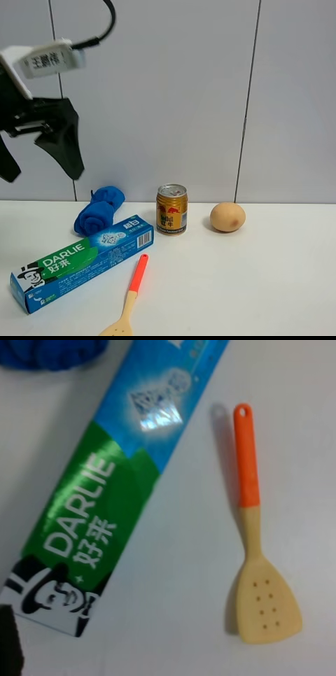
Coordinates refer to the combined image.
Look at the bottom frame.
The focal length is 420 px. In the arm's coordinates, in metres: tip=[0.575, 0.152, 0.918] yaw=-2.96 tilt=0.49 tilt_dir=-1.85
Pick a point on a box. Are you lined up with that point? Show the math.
Box: pixel (112, 473)
Where the gripper would land: (117, 560)
Gap right in the image ≈ -0.007 m
Gap up in the image ≈ 0.056 m
Image right, in the arm's axes = (cos(yaw), sin(yaw)) = (cos(-2.96), sin(-2.96)) = (-0.984, -0.181)
Image up, in the arm's axes = (-sin(yaw), cos(yaw)) = (0.181, -0.984)
Move = gap right × image right + gap up × image up = -0.007 × (-0.984, -0.181) + 0.056 × (0.181, -0.984) = (0.017, -0.054) m
Goal = tip + move = (0.575, 0.152) + (0.017, -0.054) = (0.592, 0.098) m
Distance to move = √(0.017² + (-0.054)²) = 0.057 m
Lined up (within 0.02 m)? 0.057 ≥ 0.02, so no
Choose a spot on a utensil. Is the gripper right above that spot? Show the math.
Utensil: pixel (253, 535)
Where the gripper would land: (117, 560)
Gap right in the image ≈ 0.098 m
Gap up in the image ≈ 0.017 m
Image right, in the arm's axes = (cos(yaw), sin(yaw)) = (cos(-2.96), sin(-2.96)) = (-0.984, -0.181)
Image up, in the arm's axes = (-sin(yaw), cos(yaw)) = (0.181, -0.984)
Move = gap right × image right + gap up × image up = 0.098 × (-0.984, -0.181) + 0.017 × (0.181, -0.984) = (-0.093, -0.034) m
Goal = tip + move = (0.575, 0.152) + (-0.093, -0.034) = (0.482, 0.118) m
Distance to move = √((-0.093)² + (-0.034)²) = 0.099 m
Lined up (within 0.02 m)? 0.099 ≥ 0.02, so no
